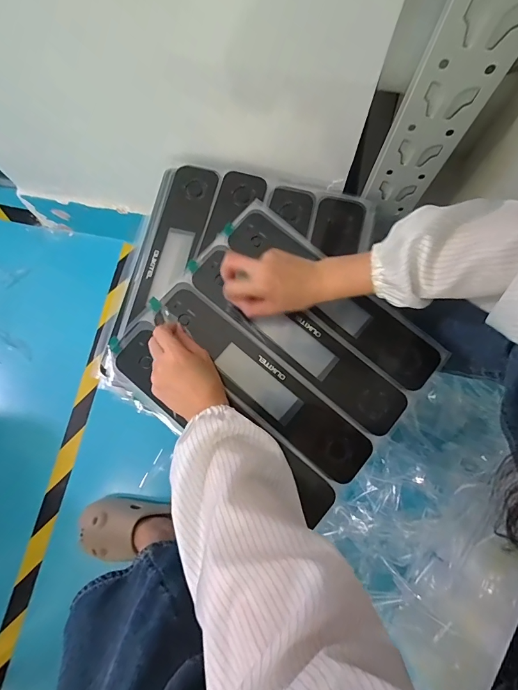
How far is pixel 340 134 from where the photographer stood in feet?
1.506

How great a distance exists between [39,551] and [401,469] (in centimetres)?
76.9

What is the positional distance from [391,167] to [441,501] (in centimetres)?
53.2

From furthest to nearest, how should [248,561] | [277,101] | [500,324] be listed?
[277,101] → [500,324] → [248,561]

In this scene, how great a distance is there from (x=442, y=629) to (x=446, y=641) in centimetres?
1.3

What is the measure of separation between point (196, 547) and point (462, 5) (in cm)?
50.7

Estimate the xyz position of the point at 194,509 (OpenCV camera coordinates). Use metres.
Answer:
(-0.061, 0.154, 0.341)

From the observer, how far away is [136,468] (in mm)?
828

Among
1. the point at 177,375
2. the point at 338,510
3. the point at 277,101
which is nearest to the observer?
the point at 177,375

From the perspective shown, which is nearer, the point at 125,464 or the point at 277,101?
the point at 277,101

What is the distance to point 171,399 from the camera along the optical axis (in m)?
0.413

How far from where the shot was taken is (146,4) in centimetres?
47.9

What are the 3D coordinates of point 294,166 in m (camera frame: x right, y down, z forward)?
(0.051, -0.259, 0.531)

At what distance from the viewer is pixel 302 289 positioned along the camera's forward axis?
0.416 m

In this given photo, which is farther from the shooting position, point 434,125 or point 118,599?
point 118,599

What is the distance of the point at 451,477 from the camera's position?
62.1cm

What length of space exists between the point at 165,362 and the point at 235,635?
0.810 ft

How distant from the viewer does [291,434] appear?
44.0 cm

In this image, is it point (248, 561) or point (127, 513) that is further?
point (127, 513)

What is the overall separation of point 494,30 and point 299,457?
0.445 m

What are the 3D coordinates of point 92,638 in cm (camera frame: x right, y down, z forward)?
(-20.6, 36.4, 45.4)

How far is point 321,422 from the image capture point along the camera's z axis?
0.445 meters

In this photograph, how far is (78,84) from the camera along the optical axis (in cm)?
57.6
